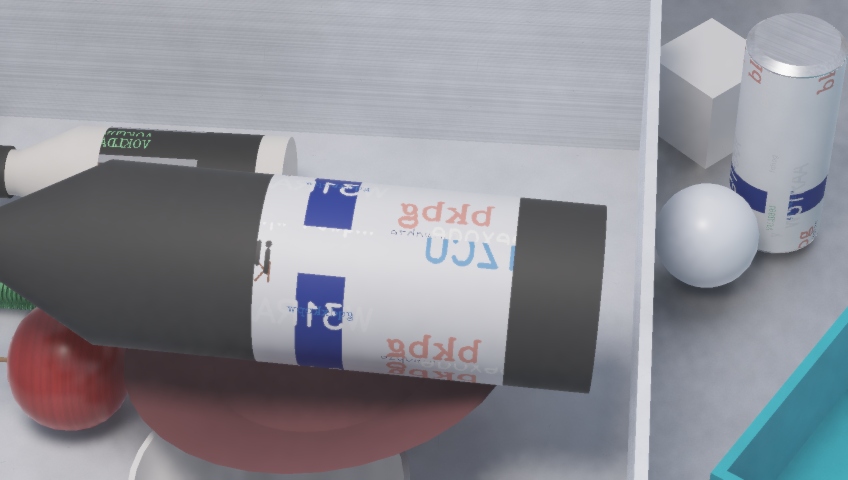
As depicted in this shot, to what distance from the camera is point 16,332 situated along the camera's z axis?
0.995 meters

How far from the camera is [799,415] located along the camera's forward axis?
977 mm

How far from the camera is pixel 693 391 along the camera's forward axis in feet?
3.405

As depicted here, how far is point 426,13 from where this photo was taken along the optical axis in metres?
1.119

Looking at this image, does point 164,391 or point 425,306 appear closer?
point 425,306

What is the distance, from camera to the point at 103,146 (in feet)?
3.599

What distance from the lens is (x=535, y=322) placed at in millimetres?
880

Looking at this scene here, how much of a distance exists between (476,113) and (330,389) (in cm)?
25.8

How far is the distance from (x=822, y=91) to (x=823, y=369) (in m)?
0.150

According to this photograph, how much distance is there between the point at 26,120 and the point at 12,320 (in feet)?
0.558

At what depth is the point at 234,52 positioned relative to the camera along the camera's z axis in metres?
1.153

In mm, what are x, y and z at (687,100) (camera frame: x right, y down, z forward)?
(153, -81, 1147)

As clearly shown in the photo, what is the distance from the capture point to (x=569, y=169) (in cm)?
116.2

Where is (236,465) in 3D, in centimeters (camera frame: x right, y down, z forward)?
(-8.6, 10.4, 91.2)

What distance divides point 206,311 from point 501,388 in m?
0.206

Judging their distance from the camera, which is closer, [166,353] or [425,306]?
[425,306]

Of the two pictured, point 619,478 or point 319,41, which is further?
point 319,41

